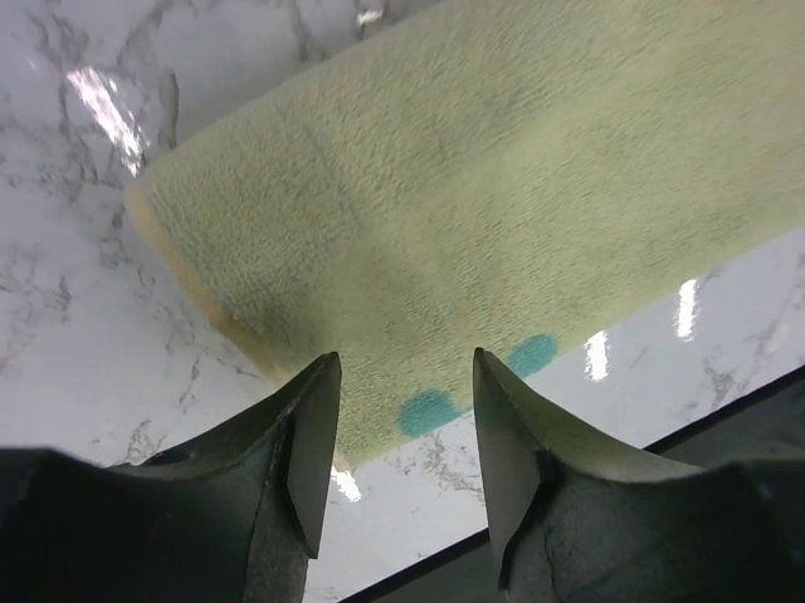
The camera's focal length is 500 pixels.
Is my end effector aligned on the yellow towel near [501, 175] inside 0.8 inches? Answer yes or no. Answer: No
